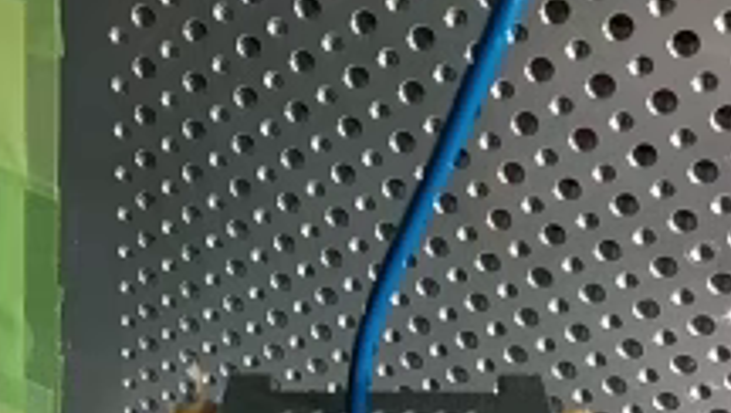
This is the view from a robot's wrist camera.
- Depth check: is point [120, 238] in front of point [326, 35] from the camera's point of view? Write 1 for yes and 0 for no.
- 0
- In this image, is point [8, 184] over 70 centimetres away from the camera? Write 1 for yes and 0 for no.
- 0
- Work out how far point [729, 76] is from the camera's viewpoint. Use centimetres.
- 31.8 centimetres.
